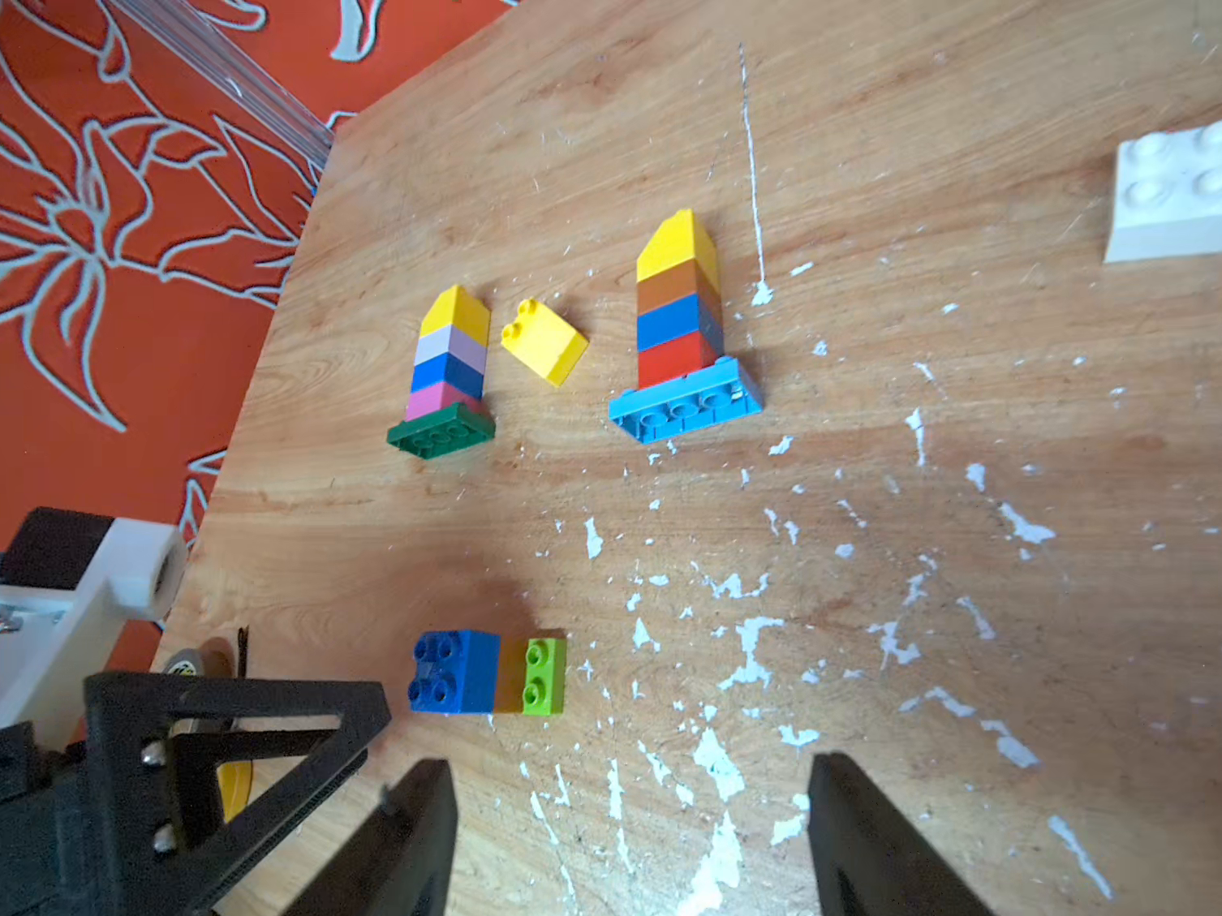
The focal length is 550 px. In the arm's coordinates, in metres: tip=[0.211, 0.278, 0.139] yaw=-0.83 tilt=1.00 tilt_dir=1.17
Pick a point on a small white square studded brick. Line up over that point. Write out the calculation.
Small white square studded brick: at (1185, 194)
Going straight down, the gripper lands at: (825, 758)
Offset right in the picture ≈ 0.137 m
Offset up in the picture ≈ 0.156 m
Picture right, in the arm's axes = (cos(yaw), sin(yaw)) = (cos(-0.83), sin(-0.83)) = (0.675, -0.738)
Picture up, in the arm's axes = (-sin(yaw), cos(yaw)) = (0.738, 0.675)
Move = offset right × picture right + offset up × picture up = 0.137 × (0.675, -0.738) + 0.156 × (0.738, 0.675) = (0.208, 0.004) m
Goal = tip + move = (0.211, 0.278) + (0.208, 0.004) = (0.419, 0.282) m
Distance to move = √(0.208² + 0.004²) = 0.208 m
Lined up to begin with (within 0.02 m)? 0.208 ≥ 0.02, so no
